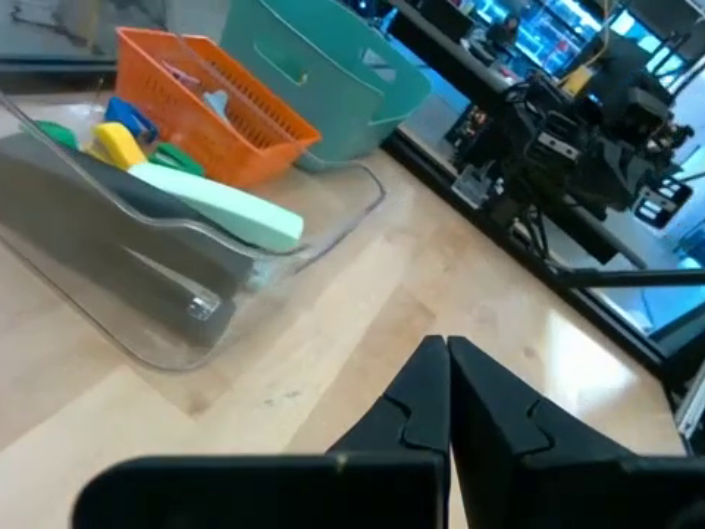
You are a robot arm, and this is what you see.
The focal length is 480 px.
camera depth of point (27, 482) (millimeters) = 198
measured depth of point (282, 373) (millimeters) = 303
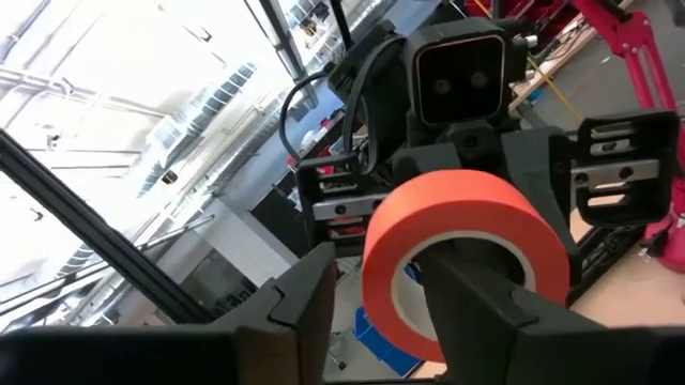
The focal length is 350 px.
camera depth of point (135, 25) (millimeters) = 2663
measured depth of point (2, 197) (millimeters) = 2842
